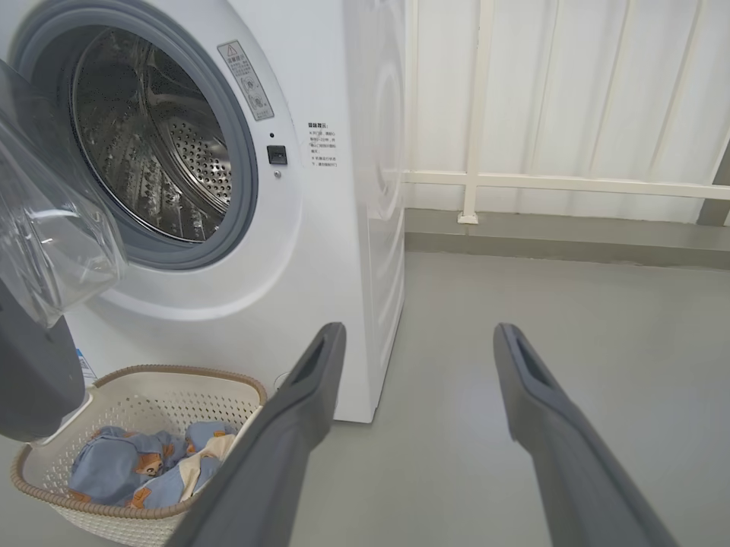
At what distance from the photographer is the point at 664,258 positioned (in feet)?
3.549

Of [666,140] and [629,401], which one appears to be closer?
[629,401]

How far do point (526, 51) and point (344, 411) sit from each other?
110.2 cm

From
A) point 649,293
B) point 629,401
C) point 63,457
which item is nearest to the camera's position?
point 63,457

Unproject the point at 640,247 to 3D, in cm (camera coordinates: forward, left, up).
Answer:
(109.1, -85.9, 8.2)

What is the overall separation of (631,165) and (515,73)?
1.560 feet

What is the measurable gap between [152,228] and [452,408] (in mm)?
581

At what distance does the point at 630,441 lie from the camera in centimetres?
57.9

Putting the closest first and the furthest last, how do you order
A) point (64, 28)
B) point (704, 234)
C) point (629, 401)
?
point (64, 28) → point (629, 401) → point (704, 234)

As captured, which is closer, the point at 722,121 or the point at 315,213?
the point at 315,213

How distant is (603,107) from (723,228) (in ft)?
2.060

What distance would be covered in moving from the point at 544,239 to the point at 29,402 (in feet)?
3.996

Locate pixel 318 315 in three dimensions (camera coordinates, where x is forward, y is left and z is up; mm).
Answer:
(528, 63, -58)

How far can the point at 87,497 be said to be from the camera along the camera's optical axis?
0.492 m

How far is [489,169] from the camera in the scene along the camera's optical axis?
1239mm

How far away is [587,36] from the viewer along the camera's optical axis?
39.47 inches

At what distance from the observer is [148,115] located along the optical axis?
2.432 feet

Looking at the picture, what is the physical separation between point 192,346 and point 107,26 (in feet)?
1.416

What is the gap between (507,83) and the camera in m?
1.108

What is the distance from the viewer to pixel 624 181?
1098 mm

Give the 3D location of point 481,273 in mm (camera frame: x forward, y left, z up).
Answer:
(1117, -352, 0)

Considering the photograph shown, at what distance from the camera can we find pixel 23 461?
0.482 metres
